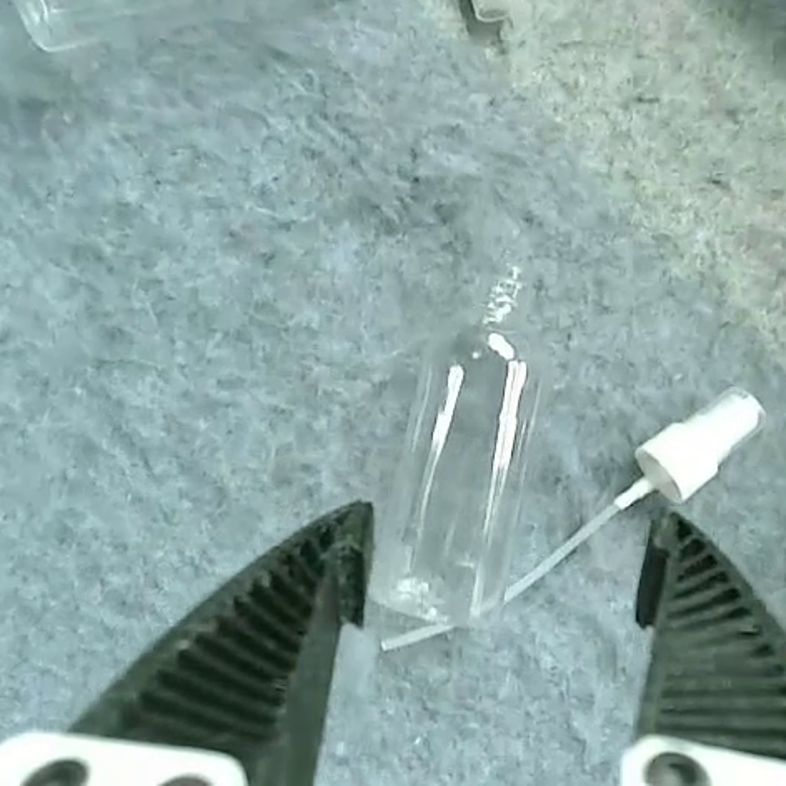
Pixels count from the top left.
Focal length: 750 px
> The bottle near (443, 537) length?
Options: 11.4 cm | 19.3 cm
11.4 cm
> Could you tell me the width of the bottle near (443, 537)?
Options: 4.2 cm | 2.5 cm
4.2 cm
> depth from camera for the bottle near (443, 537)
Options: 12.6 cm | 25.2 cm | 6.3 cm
25.2 cm
